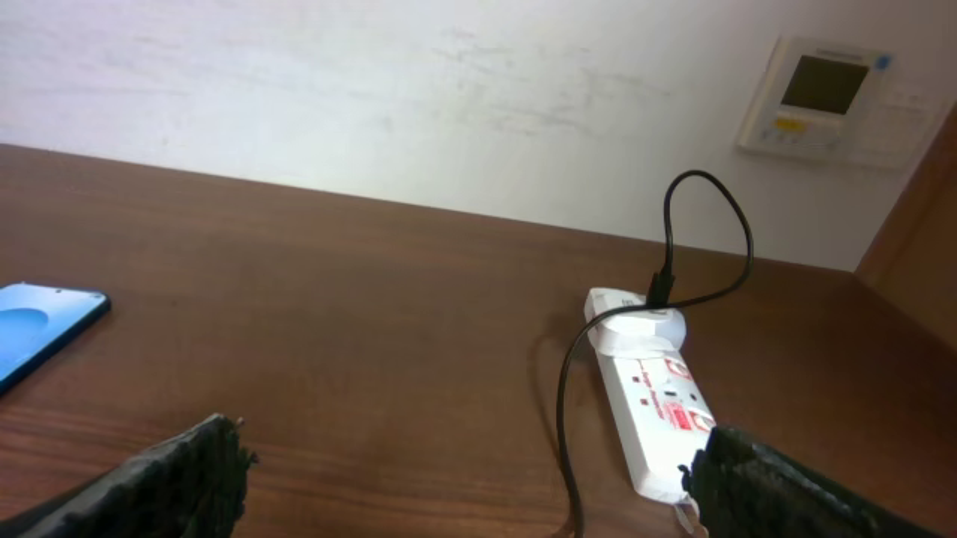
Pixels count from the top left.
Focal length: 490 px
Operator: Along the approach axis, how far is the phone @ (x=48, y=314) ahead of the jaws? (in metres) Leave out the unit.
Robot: 0.215
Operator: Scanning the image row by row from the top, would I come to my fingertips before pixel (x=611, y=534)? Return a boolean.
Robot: True
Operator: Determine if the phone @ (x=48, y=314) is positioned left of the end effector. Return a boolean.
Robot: True
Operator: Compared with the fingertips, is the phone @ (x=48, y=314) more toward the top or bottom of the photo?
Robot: Top
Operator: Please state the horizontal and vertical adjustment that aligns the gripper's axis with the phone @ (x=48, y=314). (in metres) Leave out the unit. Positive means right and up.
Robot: -0.296, -0.097
